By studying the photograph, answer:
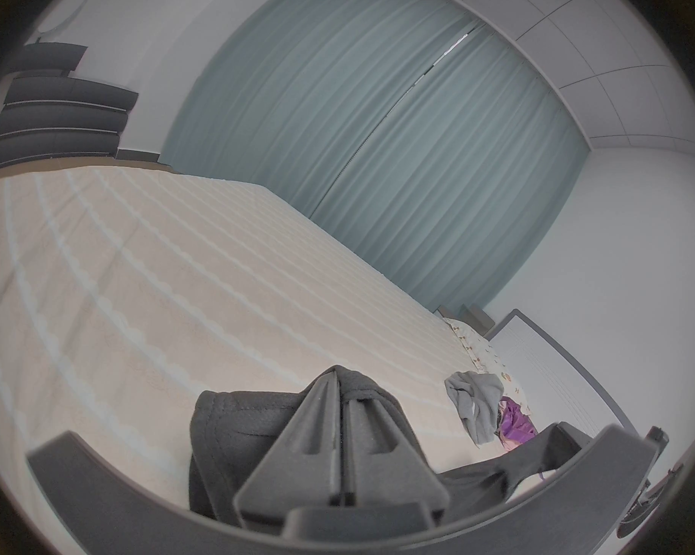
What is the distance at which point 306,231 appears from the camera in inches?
32.88

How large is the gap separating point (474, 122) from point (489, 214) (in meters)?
0.727

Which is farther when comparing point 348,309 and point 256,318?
point 348,309

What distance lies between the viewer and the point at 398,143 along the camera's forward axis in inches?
46.37

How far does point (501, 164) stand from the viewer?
116.6 cm

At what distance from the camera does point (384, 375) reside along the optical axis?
0.362 meters

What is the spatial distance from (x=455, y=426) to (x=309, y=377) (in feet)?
1.269

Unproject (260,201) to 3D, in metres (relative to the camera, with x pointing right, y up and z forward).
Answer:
(-0.373, 0.328, 0.769)

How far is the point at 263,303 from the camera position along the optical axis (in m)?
0.308

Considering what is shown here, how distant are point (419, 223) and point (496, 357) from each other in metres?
1.084

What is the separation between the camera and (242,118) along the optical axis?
1124 millimetres

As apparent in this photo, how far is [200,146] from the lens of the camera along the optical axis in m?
1.202

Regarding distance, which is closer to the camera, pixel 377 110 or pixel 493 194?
pixel 377 110

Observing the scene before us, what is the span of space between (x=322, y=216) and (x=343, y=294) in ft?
3.225

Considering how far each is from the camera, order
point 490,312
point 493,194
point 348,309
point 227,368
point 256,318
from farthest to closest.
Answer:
1. point 490,312
2. point 493,194
3. point 348,309
4. point 256,318
5. point 227,368

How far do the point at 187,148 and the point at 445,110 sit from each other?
2.115 metres

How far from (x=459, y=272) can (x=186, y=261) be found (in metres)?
1.718

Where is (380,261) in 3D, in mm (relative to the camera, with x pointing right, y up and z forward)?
(251, 121, 1493)

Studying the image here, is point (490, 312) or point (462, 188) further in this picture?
point (490, 312)

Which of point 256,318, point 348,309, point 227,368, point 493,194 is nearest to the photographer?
point 227,368

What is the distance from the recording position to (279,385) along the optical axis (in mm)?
210

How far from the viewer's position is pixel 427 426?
0.997 feet

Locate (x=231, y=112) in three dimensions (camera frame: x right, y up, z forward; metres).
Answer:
(-0.901, 1.304, 1.101)
